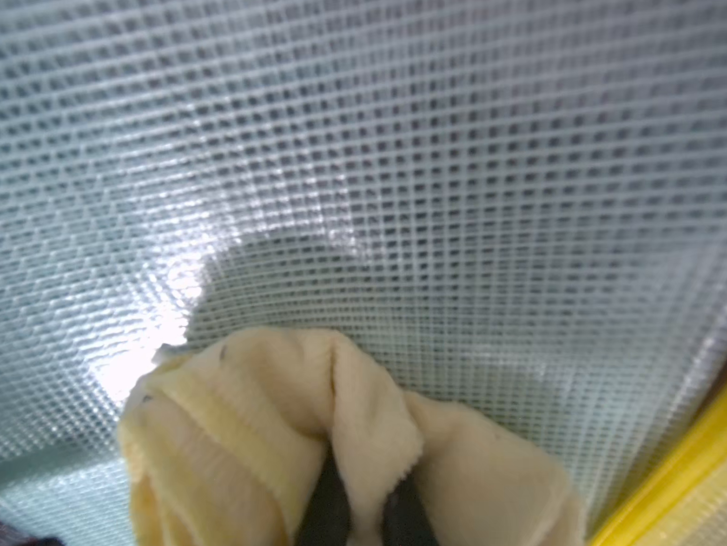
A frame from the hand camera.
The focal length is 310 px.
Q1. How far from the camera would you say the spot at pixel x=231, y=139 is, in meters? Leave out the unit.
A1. 0.066

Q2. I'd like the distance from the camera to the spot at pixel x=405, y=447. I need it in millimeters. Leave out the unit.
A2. 73

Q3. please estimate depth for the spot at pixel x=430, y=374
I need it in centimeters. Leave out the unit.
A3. 8.9

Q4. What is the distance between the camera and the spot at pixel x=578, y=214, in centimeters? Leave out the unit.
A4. 6.3

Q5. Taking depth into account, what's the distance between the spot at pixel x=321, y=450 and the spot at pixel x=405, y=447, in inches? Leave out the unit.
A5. 0.9

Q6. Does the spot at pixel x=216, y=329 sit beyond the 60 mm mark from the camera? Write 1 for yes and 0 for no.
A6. 1

